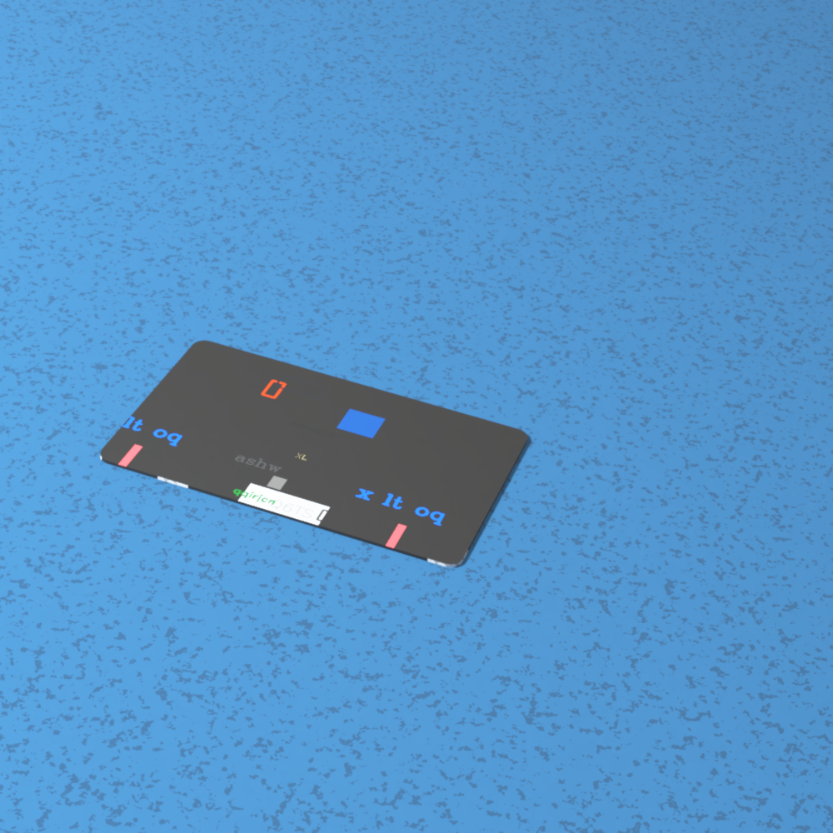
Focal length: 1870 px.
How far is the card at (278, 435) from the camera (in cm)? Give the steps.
Physical span ≈ 8.6 cm
Opposite edges: (147, 396), (494, 501)
Span in pixels = √((494 - 147)² + (501 - 396)²) = 363 px
Distance = focal length · physical span / span in pixels = 1870 · 8.6 / 363 = 44.3 cm
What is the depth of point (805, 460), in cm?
44.2
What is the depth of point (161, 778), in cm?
34.3
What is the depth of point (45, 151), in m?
0.53
